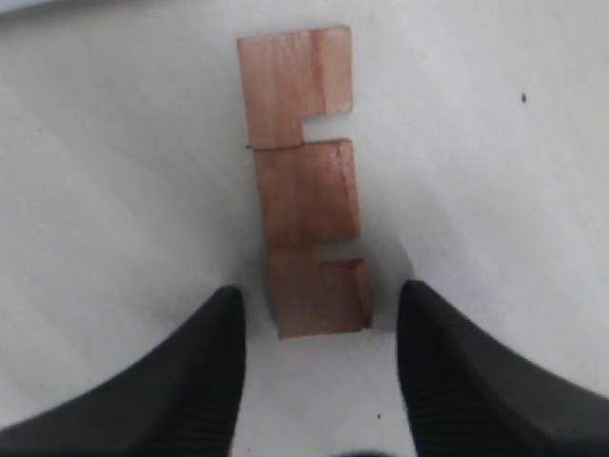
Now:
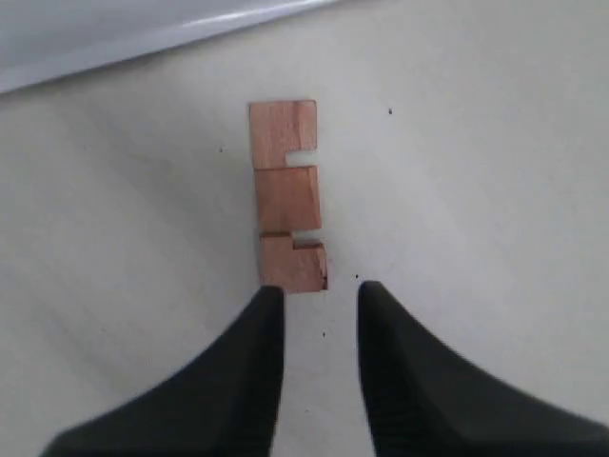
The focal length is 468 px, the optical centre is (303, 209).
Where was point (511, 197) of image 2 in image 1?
out of view
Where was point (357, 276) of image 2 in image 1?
hidden
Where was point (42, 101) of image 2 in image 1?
out of view
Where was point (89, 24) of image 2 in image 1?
out of view
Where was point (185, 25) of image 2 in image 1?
out of view
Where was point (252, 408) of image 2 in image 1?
on the gripper
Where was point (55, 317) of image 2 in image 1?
[14, 369]
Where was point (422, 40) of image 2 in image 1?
out of view
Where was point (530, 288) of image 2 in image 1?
out of view
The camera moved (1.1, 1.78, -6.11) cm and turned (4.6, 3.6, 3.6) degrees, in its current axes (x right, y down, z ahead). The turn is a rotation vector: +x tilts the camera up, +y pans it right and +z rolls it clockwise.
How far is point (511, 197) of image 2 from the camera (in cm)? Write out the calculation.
In image 1: out of view, so can't triangulate
Depth ≈ 19.7 cm
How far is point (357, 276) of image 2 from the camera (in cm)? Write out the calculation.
In image 1: hidden, so can't triangulate
Depth ≈ 19.4 cm
